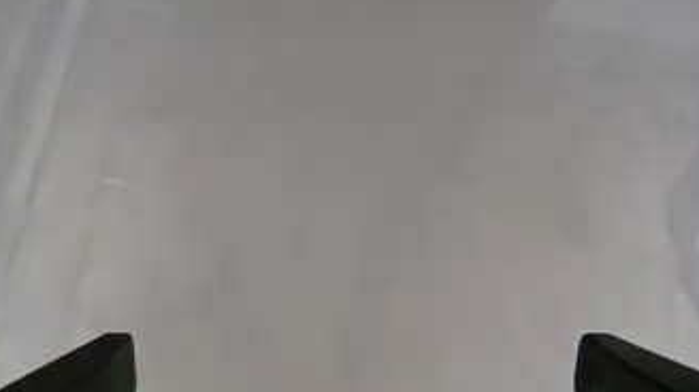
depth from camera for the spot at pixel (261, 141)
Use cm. 27.0
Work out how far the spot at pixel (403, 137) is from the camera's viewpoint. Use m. 0.289
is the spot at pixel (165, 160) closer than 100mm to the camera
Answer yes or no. No
